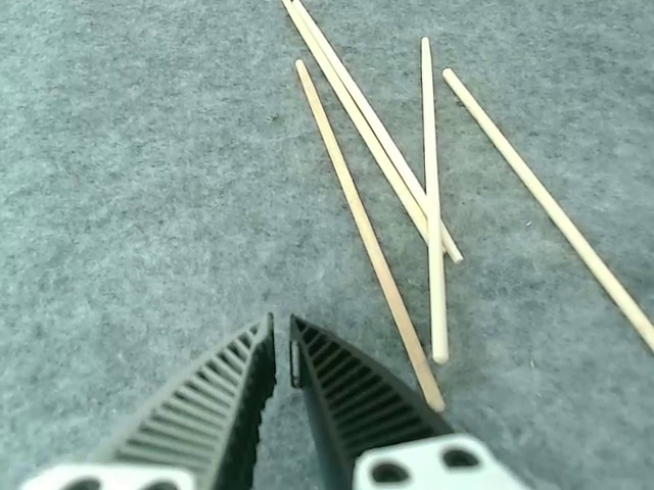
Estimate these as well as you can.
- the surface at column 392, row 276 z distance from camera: 19.5 cm
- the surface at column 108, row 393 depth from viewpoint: 16.9 cm
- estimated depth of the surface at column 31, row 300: 18.6 cm
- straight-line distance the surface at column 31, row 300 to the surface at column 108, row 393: 5.3 cm
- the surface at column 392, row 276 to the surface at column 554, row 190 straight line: 9.2 cm
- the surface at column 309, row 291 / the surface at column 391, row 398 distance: 10.0 cm
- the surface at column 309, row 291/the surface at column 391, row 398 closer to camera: the surface at column 391, row 398
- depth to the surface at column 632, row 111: 24.8 cm
